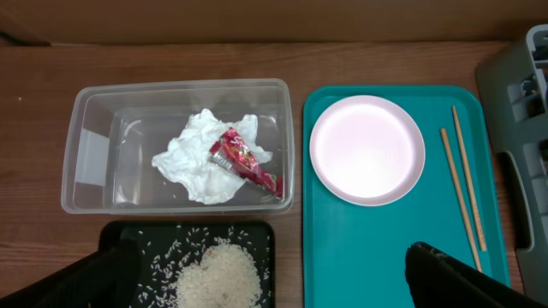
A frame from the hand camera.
Determine the axial distance between the fingertips and the teal tray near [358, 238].
(a) 58 centimetres
(b) 12 centimetres
(c) 6 centimetres
(d) 27 centimetres
d
which one closer to gripper, the large white plate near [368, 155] or the red wrapper?
(a) the large white plate
(b) the red wrapper
b
Give the lateral move that would center the gripper on the teal tray.
(a) right: 13 centimetres
(b) left: 13 centimetres
a
